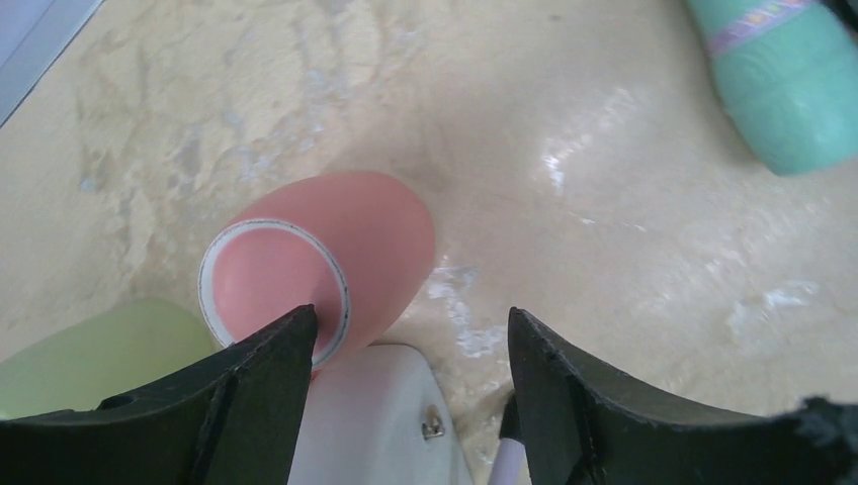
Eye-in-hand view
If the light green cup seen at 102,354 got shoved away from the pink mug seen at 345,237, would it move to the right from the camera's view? no
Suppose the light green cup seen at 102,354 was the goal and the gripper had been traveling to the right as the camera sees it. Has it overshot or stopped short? overshot
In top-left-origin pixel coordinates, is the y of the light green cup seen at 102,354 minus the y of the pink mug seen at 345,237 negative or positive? positive
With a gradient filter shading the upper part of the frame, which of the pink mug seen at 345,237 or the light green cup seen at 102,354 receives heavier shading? the pink mug
